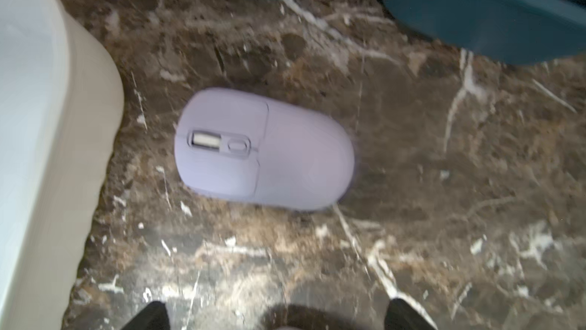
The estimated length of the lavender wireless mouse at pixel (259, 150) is 10.5 cm.
